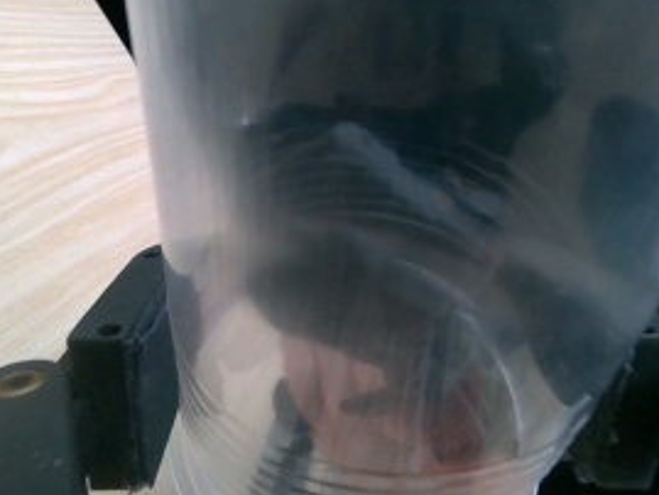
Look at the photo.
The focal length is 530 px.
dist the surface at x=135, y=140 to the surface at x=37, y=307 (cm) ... 17.9
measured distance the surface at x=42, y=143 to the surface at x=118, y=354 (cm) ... 27.7
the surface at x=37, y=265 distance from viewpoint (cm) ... 25.7
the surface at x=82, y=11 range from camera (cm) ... 40.3
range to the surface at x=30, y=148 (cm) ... 28.9
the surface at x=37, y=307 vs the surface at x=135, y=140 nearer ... surface at x=37, y=307
